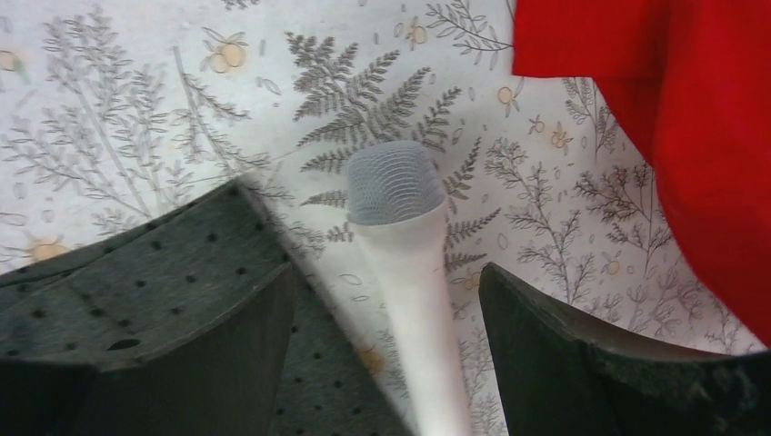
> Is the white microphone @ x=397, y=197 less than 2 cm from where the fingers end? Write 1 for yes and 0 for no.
0
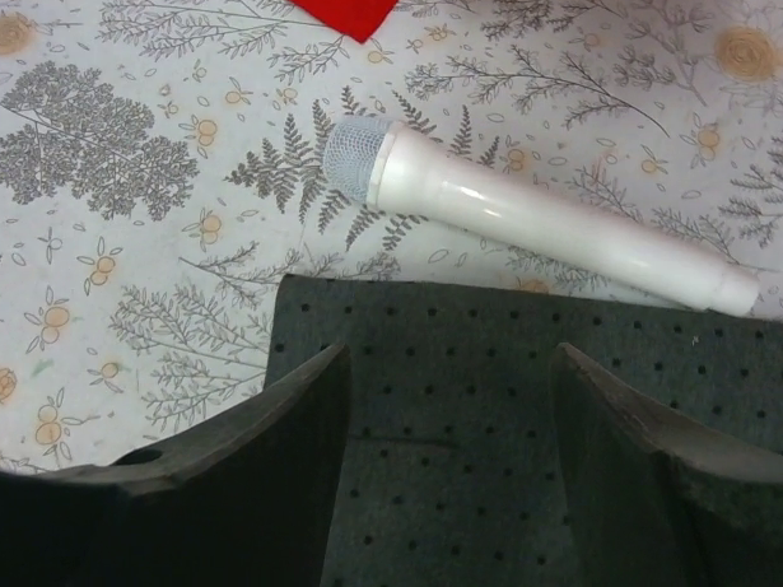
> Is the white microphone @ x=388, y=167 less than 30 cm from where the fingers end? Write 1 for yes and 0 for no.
1
